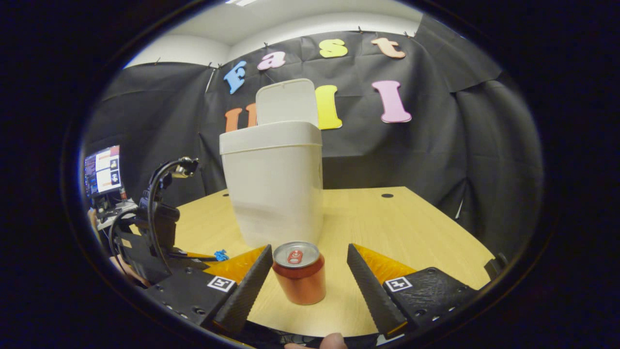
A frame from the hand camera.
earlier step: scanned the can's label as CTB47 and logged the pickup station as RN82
[request] Check: point (255, 166) nearer than 500 millimetres to camera? True or false?
[reply] true
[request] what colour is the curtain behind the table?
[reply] black
[request] Which one's nearer, point (373, 284) or point (364, 232)?
[reply] The nearer to the camera, of point (373, 284) and point (364, 232), is point (373, 284).
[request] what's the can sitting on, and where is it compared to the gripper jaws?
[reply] it's on the wooden table, between the two gripper jaws.
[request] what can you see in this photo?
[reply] a white bin with its lid up, a red can, a wooden table, gripper jaws, colourful letters on a black curtain and a screen off to the left.
[request] What's the additional depth of the bin at (273, 189) compared with the red pop can at (299, 274)? Roughly is fine.
[reply] Along the optical axis, the bin at (273, 189) is offset behind the red pop can at (299, 274) by 145 millimetres.
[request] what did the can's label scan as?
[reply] CTB47
